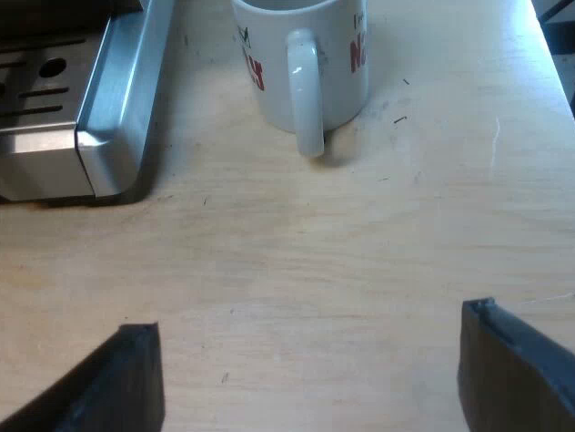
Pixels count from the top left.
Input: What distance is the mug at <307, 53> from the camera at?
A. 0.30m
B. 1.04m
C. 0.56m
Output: A
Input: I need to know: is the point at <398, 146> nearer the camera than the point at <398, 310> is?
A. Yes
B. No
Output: B
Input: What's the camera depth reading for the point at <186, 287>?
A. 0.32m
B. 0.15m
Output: A
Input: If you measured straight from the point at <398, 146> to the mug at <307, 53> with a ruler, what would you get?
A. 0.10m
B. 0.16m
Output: A
